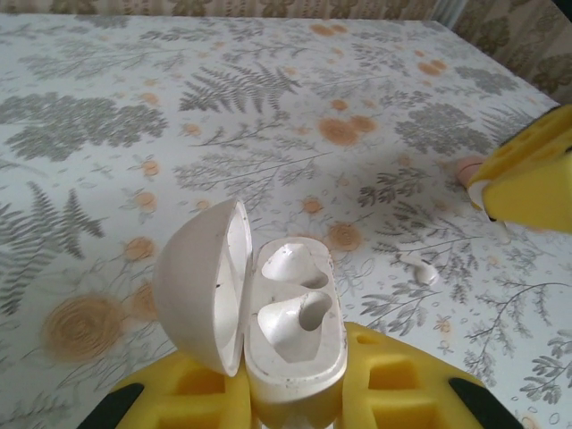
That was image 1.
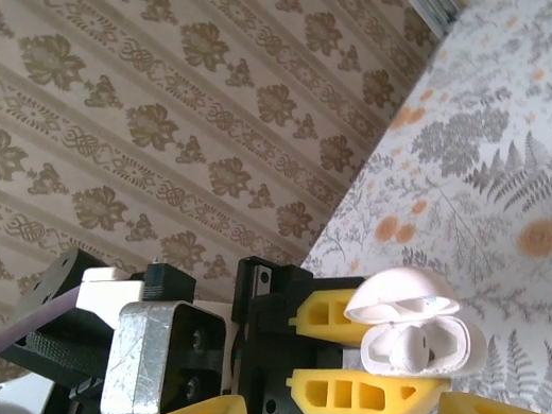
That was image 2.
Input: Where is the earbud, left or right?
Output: right
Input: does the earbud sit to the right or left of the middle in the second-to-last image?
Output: right
